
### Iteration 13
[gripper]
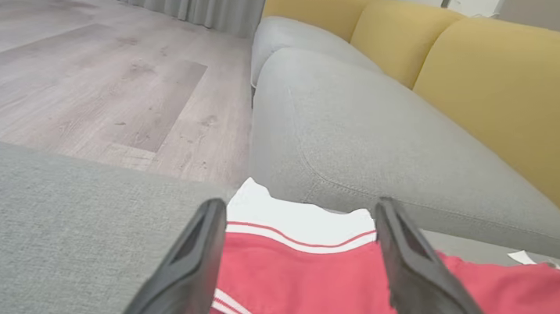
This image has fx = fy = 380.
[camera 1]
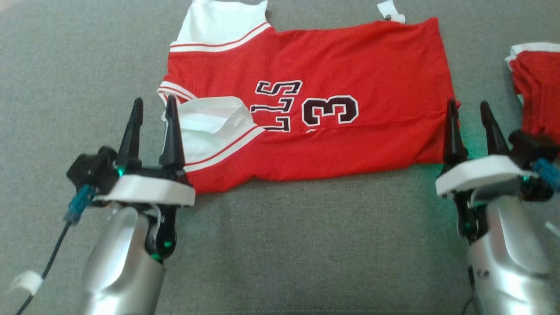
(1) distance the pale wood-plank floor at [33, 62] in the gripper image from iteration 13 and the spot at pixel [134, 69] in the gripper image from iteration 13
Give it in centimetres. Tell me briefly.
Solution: Around 40.4 centimeters.
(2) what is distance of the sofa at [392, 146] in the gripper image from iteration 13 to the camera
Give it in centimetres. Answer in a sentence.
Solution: That's 65.5 centimeters.

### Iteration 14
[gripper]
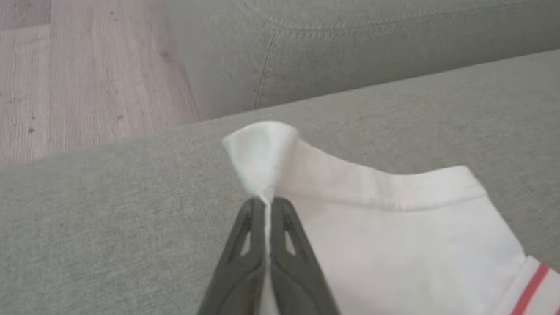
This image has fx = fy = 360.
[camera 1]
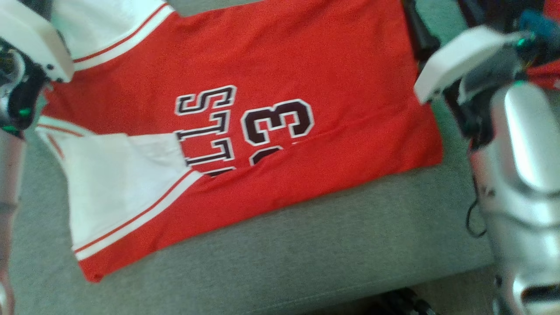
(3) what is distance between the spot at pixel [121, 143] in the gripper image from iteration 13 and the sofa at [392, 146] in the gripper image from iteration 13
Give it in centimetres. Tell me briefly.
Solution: Looks like 82.0 centimeters.
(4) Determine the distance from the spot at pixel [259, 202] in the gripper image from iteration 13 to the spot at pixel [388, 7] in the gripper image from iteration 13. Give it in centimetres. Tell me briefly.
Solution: ~207.6 centimeters
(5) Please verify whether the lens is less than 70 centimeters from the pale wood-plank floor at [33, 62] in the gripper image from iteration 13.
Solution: no
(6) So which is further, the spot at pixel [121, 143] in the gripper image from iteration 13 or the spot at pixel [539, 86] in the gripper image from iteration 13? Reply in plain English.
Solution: The spot at pixel [121, 143] in the gripper image from iteration 13.
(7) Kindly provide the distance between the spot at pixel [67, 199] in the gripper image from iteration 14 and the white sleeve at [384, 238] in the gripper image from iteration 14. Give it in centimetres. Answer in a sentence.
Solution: I get 15.4 centimeters.
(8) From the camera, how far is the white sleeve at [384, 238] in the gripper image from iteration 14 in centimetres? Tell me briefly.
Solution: Estimated at 15.9 centimeters.
